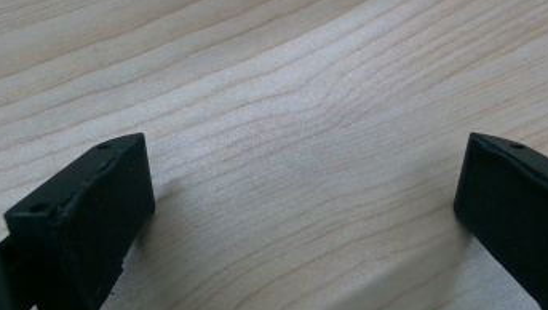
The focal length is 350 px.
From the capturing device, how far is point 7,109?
114 millimetres

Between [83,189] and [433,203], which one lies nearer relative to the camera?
[83,189]

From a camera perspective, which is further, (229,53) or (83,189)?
(229,53)

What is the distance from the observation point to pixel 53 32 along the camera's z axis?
0.126m

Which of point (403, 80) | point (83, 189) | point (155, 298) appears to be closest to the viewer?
point (83, 189)

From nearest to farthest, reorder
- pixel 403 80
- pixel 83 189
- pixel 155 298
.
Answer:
1. pixel 83 189
2. pixel 155 298
3. pixel 403 80

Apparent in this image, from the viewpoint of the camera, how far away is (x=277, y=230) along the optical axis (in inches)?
3.84

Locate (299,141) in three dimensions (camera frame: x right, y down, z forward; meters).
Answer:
(0.008, -0.004, 0.108)

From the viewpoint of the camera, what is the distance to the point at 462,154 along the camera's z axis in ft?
0.348

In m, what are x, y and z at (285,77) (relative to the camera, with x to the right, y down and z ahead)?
(0.004, -0.026, 0.118)

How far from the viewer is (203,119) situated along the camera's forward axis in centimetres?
11.2

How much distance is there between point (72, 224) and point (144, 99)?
6.1 centimetres

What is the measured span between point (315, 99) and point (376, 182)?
0.109 ft

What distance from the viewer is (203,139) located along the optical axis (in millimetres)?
109

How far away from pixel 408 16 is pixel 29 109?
0.443 feet

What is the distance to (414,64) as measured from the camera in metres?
0.119

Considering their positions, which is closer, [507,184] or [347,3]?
[507,184]

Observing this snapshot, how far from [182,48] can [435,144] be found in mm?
91

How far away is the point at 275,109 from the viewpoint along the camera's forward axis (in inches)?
4.44

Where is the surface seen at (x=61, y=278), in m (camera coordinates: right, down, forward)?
(-0.038, 0.022, 0.062)

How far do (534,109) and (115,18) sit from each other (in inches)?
5.87

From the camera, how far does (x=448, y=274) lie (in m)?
0.092

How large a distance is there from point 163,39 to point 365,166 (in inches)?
3.27
